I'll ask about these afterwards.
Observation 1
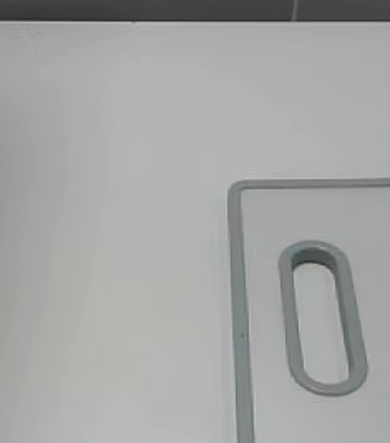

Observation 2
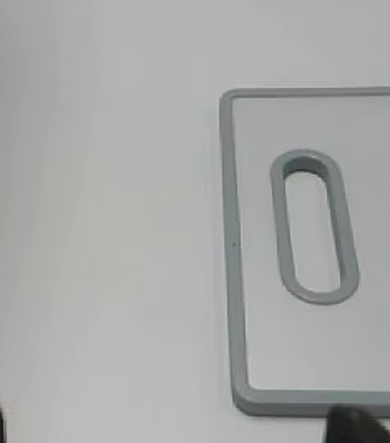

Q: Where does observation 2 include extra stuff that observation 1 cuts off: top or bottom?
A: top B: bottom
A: B
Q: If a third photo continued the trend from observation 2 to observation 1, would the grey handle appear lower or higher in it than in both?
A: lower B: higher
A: A
